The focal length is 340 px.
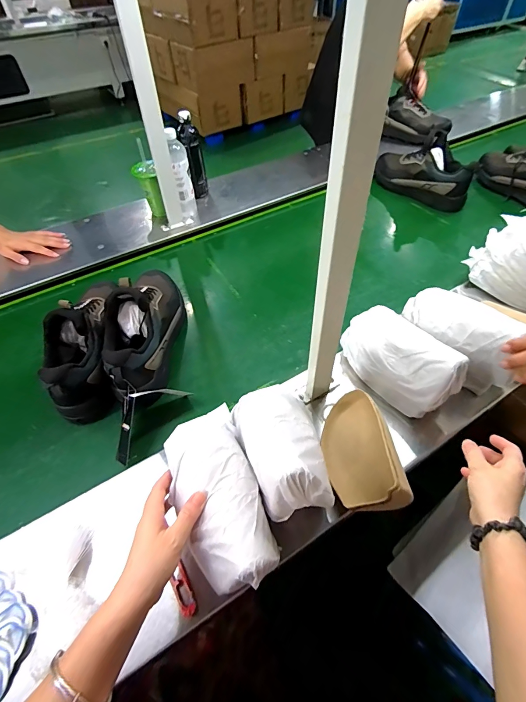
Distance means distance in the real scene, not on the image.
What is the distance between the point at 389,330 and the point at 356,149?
34.6cm

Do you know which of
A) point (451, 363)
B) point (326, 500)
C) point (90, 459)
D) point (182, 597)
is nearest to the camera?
point (326, 500)

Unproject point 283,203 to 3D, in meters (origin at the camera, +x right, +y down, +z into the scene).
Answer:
(0.061, -0.443, 1.021)

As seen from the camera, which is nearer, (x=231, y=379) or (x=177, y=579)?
(x=177, y=579)

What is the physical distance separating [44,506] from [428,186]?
118.4 centimetres

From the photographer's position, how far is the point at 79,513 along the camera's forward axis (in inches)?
20.32

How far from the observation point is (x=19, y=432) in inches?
24.55

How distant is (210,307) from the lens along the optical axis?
2.626 feet

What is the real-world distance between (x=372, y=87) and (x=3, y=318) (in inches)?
37.14

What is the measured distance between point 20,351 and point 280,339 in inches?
20.69

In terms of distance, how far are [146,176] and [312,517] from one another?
881 mm

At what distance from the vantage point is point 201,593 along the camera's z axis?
455mm

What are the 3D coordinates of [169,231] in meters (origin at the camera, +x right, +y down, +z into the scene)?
(-0.263, -0.337, 0.960)

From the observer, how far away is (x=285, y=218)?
0.97 metres

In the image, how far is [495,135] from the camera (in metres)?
1.36

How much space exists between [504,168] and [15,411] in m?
1.42

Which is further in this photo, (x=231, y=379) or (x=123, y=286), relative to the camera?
(x=231, y=379)

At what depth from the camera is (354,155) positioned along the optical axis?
299 millimetres

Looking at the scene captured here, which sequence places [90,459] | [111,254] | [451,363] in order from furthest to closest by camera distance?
[111,254] → [90,459] → [451,363]

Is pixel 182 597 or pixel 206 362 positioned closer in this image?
pixel 182 597

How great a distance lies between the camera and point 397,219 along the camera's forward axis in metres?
1.00

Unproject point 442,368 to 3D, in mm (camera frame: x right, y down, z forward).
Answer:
(267, 26, 510)

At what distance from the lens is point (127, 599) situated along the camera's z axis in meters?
0.34
